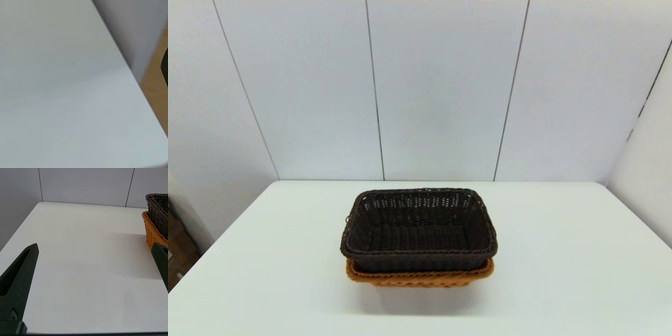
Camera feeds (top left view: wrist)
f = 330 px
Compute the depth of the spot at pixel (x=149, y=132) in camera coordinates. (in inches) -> The spot at pixel (x=149, y=132) sits about 22.7 in away.
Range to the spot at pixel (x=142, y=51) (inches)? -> 26.2 in or so.
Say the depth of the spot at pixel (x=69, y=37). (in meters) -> Roughly 0.702 m from the viewpoint.
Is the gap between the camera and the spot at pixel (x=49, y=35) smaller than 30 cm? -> no
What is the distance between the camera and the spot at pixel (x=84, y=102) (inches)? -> 23.5 in or so.
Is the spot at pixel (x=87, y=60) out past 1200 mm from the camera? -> no
